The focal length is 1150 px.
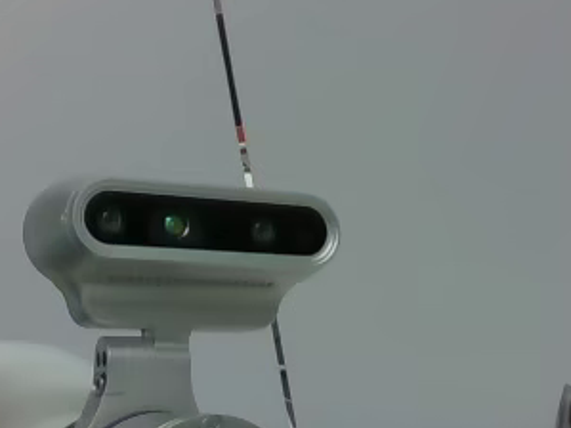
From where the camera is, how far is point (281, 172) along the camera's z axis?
746 millimetres

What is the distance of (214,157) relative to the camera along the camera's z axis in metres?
0.741

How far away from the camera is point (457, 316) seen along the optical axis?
77.0cm

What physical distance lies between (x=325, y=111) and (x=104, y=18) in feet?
0.491

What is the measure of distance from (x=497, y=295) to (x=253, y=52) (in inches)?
8.98

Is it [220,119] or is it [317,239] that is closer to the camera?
[317,239]

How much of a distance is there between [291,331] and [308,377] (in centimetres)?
3.4

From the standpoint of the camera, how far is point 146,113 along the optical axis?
0.733 meters

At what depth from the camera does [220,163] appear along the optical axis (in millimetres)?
741

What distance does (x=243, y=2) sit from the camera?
734mm

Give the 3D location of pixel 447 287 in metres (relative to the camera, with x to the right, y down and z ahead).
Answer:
(0.108, 0.049, 0.766)

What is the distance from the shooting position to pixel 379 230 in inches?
29.78

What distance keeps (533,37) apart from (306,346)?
0.250 meters

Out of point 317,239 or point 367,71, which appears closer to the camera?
point 317,239

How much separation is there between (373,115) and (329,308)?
5.12 inches

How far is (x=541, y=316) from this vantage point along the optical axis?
0.774 meters

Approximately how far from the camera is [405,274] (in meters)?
0.762

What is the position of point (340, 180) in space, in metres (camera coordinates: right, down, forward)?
(0.036, -0.022, 0.750)

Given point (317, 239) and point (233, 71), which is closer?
point (317, 239)

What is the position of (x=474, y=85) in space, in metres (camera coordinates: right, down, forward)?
(0.122, -0.083, 0.750)

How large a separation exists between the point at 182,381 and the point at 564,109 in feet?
1.580
